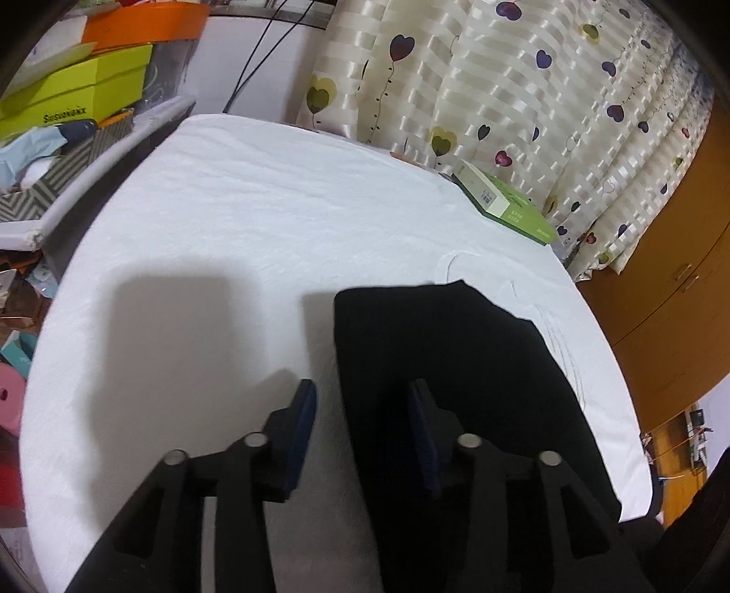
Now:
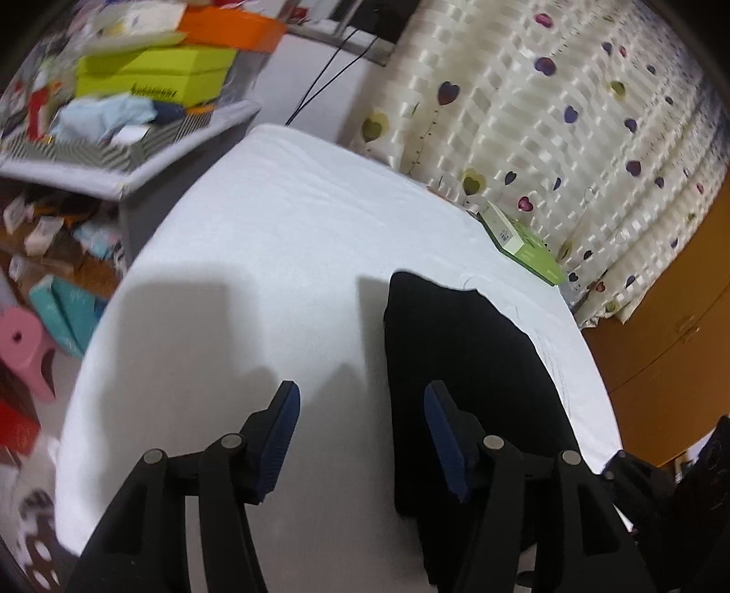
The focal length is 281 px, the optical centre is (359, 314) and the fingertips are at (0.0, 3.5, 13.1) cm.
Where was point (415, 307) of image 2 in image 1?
[377, 321]
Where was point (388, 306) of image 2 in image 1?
[337, 330]
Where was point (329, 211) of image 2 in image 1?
[260, 205]
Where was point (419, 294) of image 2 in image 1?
[381, 308]
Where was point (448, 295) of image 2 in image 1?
[424, 294]
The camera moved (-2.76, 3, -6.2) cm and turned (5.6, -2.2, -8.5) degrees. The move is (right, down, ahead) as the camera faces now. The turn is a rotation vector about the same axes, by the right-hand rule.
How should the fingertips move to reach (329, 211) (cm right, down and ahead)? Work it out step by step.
Match in image 1: (260, 205)
Lens distortion: too large to triangulate
Depth by eye ≈ 27.9 cm
Right of the camera ≈ -3.2 cm
Down from the camera ≈ -10.7 cm
From the fingertips = (right, down, depth) − fingertips = (-3.2, -10.7, 27.9) − (0.0, 3.5, 13.1) = (-3.2, -14.2, 14.8) cm
Between the fingers? no
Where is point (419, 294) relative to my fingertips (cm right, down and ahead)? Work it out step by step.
Match in image 1: (381, 308)
Lens distortion: small
Corrected for the turn = (381, 308) rotated by (-5.6, 2.2, 8.5) degrees = (391, 340)
Parallax in y = 340 − 294 = 46 px
Pixels from centre = 340 − 314 = 26 px
Depth = (focal length × move down − pixels from centre × move ahead) ÷ parallax = (281 × 3 − 26 × (-6.2)) ÷ 46 = (843 − (-161.2)) ÷ 46 = 1004.2 ÷ 46 = 21.8 cm
Right of the camera = (x − centre x) × depth ÷ focal length = (419 − 359) × 21.8 ÷ 281 = 4.7 cm
Down from the camera = (y − centre y) × depth ÷ focal length = (294 − 314) × 21.8 ÷ 281 = -1.6 cm
From the fingertips = (right, down, depth) − fingertips = (4.7, -1.6, 21.8) − (0.0, 3.5, 13.1) = (4.7, -5.1, 8.7) cm
Between the fingers? no
